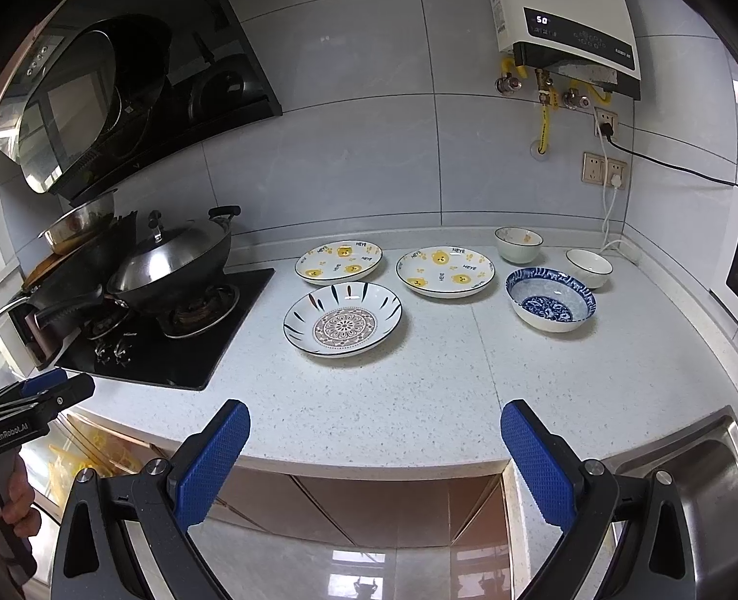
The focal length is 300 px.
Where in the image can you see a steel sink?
(699, 470)

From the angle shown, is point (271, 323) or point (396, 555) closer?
point (271, 323)

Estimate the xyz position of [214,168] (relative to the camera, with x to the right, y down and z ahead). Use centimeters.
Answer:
(-39.9, -34.7, 64.6)

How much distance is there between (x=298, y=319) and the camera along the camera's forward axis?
49.6 centimetres

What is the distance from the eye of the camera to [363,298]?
1.762ft

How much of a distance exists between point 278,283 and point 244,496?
467 mm

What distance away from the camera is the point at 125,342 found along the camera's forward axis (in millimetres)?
514

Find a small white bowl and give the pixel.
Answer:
(588, 266)

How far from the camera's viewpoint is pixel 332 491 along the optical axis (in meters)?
0.37

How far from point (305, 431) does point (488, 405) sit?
22.7 cm

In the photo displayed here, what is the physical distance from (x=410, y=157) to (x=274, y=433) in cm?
60.7

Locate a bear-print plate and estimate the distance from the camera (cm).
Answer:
(338, 261), 70.0 cm

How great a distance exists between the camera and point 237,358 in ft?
1.50

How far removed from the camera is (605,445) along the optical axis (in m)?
0.24

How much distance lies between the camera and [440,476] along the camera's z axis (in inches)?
11.27

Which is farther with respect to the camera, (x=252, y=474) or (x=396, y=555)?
(x=396, y=555)

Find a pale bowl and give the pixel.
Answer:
(518,243)

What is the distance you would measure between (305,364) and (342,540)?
2.062ft

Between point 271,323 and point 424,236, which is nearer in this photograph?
point 271,323

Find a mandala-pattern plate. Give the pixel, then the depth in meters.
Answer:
[343,319], 0.502 meters

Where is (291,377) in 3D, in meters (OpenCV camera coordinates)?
(-0.113, 0.111, 0.410)

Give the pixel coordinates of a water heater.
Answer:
(573, 33)

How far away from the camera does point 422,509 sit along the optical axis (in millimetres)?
403
